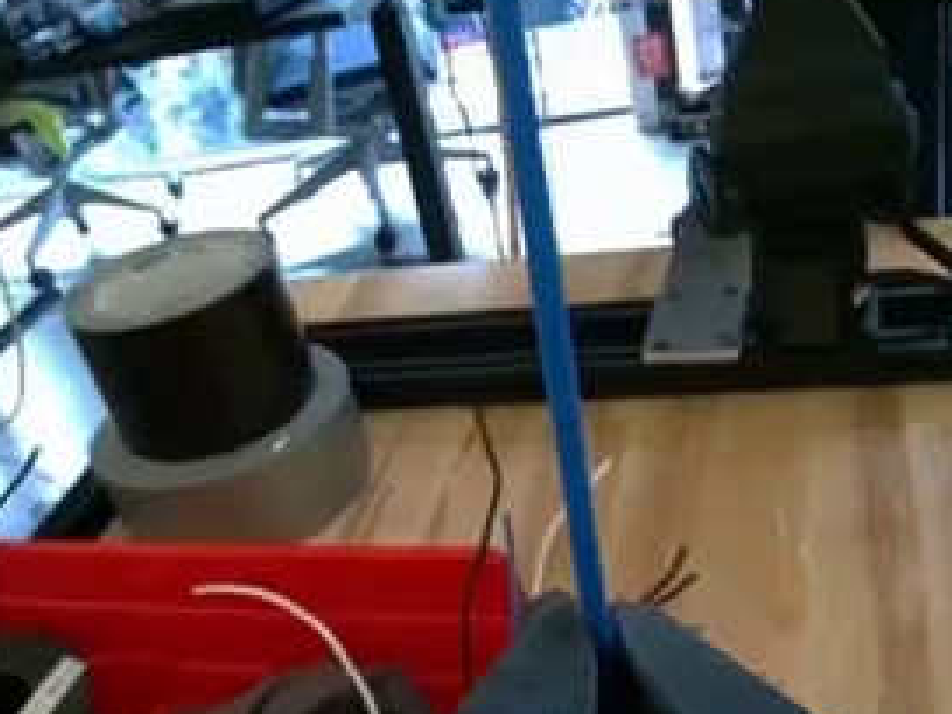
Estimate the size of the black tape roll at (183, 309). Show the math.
Physical span ~ 8.3 cm
Edge pixels: (95, 380), (291, 315)
Apparent span = sqrt((291 - 95)**2 + (380 - 315)**2) = 206 px
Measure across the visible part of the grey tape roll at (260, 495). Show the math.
Physical span ~ 10.4 cm
Edge pixels: (120, 510), (360, 424)
Apparent span = sqrt((360 - 120)**2 + (510 - 424)**2) = 255 px
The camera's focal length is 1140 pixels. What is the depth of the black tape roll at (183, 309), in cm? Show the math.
Depth = focal length * physical span / apparent span = 1140 * 8.3 / 206 = 45.9 cm
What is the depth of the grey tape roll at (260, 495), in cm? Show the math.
Depth = focal length * physical span / apparent span = 1140 * 10.4 / 255 = 46.5 cm
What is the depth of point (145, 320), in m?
0.438
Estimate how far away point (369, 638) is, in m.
0.341
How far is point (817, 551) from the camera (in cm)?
37.4
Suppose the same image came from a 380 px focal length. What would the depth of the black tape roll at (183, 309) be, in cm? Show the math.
Depth = focal length * physical span / apparent span = 380 * 8.3 / 206 = 15.3 cm
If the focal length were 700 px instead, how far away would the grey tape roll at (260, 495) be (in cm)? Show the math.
Depth = focal length * physical span / apparent span = 700 * 10.4 / 255 = 28.5 cm
